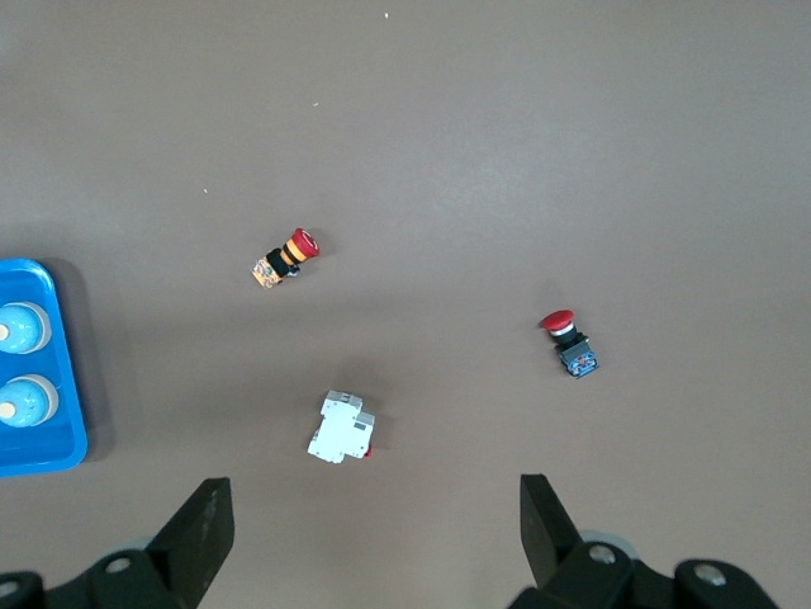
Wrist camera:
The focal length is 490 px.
What direction, left or right, puts the gripper in line with the white moulded circuit breaker?
Answer: left
Along the approach direction, how far must the gripper still advance to reach the white moulded circuit breaker? Measure in cm. Digits only.
Answer: 41.2
